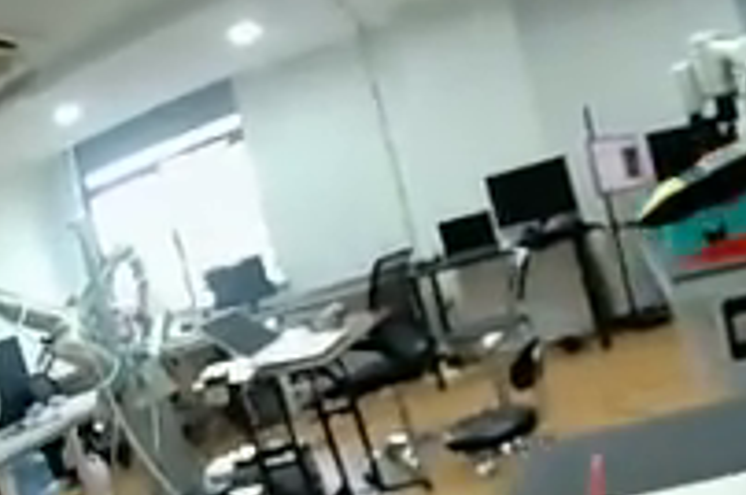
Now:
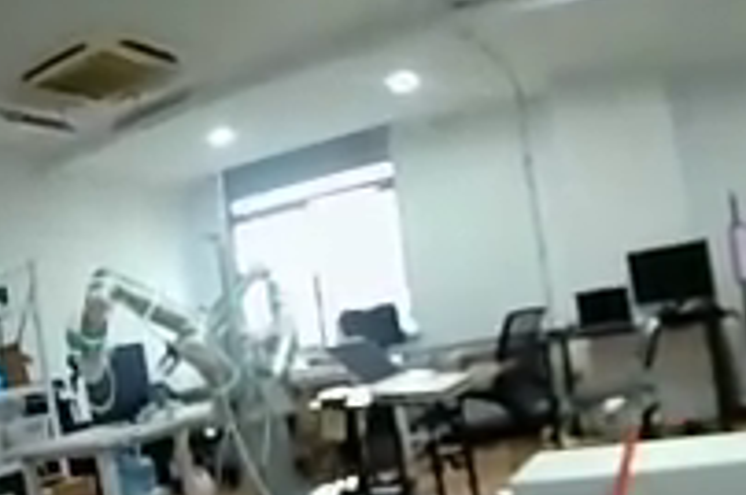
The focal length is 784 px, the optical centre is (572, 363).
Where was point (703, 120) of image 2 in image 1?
[551, 33]
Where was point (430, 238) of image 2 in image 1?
[286, 185]
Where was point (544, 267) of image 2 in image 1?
[404, 200]
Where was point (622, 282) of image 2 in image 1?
[483, 207]
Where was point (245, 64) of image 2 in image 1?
[85, 39]
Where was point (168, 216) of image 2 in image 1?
[22, 198]
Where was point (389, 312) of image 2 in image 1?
[255, 265]
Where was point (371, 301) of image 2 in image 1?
[235, 256]
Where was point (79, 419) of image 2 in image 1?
out of view
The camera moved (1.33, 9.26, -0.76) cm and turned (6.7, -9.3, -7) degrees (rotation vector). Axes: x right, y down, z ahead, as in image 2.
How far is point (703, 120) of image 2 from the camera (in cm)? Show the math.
In image 1: (551, 33)
Lens distortion: too large to triangulate
Depth by eye ≈ 511.2 cm
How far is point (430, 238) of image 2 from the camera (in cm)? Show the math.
In image 1: (286, 185)
Lens distortion: too large to triangulate
Depth by eye ≈ 533.9 cm
